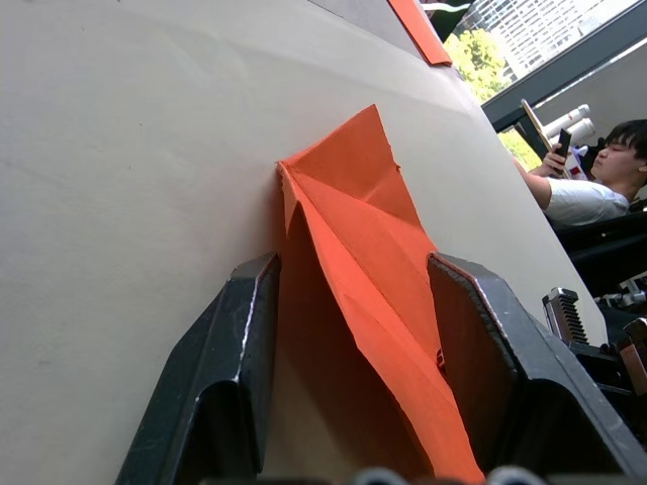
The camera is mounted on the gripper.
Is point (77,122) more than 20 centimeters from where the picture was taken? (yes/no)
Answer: no
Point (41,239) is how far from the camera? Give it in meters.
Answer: Approximately 0.079 meters.
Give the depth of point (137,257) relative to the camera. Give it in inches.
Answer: It's roughly 3.6 inches from the lens.
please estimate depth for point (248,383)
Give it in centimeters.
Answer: The camera is 6.2 centimeters from point (248,383).
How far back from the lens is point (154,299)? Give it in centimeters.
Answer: Roughly 9.0 centimeters from the viewpoint.
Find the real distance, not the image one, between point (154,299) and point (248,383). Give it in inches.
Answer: Best guess: 1.6 inches.
